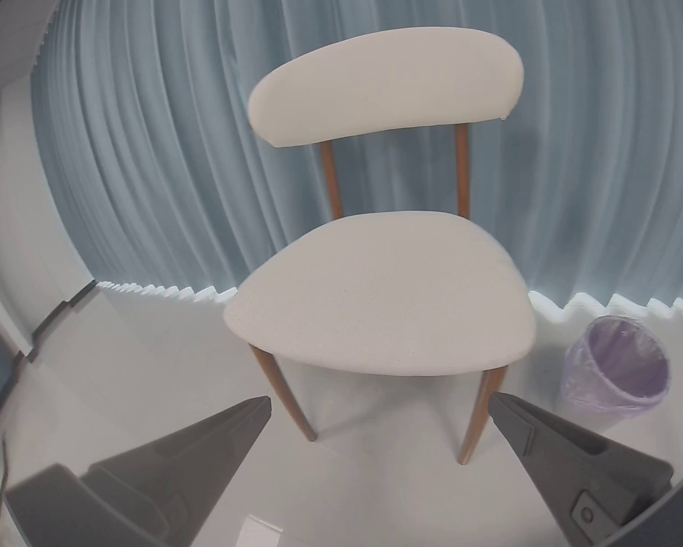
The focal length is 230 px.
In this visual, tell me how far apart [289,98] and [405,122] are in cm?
22.3

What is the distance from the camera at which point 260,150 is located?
63.1 centimetres

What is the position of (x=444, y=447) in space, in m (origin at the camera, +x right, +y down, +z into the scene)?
(0.229, 0.409, 0.431)

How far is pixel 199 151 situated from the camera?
2.312 feet

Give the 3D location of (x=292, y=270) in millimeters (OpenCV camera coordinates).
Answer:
(-76, -5, 364)

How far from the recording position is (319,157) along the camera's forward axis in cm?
58.3

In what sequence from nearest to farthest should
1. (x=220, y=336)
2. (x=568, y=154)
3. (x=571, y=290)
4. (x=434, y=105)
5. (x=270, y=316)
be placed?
(x=270, y=316) < (x=434, y=105) < (x=568, y=154) < (x=571, y=290) < (x=220, y=336)

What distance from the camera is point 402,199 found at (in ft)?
1.993

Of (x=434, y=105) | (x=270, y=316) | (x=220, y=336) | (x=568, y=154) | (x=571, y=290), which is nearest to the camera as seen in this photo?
(x=270, y=316)

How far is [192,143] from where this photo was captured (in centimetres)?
69.0

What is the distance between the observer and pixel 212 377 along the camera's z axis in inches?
31.55

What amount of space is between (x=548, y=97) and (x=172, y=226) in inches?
55.27

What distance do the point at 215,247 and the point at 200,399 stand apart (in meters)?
0.588

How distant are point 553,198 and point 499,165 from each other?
19.3cm

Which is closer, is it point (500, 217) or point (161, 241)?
point (500, 217)

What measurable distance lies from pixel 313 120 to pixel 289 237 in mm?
424

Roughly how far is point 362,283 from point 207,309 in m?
1.158

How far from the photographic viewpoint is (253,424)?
3.18 inches

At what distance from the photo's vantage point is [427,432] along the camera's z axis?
1.559 ft

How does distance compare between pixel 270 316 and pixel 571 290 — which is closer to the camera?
pixel 270 316

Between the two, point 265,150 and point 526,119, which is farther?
point 265,150

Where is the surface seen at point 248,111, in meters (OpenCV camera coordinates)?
(-0.179, -0.297, 0.376)

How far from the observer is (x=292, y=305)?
29.6cm
